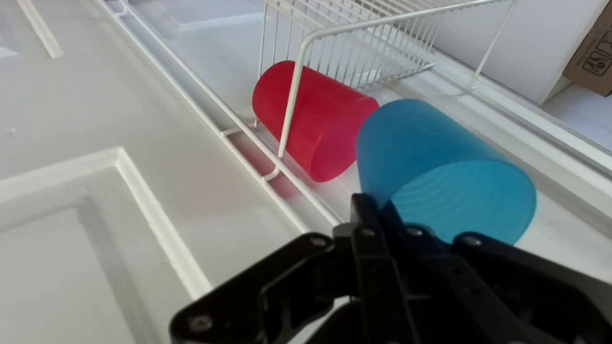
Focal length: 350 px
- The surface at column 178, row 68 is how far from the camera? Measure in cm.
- Around 38.0cm.
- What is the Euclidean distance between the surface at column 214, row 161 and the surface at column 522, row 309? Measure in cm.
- Around 23.9cm.
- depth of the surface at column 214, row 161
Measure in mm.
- Around 291mm.
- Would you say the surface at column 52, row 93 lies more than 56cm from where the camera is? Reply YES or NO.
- NO.
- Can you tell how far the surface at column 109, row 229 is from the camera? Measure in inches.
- Around 9.4in.
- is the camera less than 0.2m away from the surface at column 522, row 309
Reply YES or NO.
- YES.
